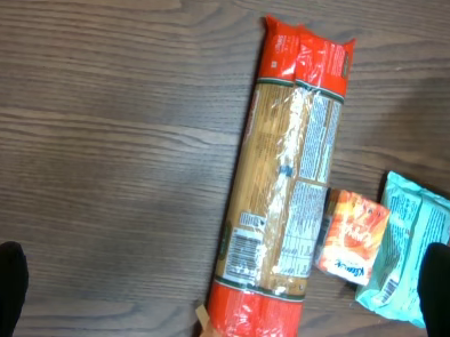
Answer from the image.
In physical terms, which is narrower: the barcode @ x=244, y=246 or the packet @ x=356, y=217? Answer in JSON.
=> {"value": "barcode"}
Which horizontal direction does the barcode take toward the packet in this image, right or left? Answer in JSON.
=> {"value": "right"}
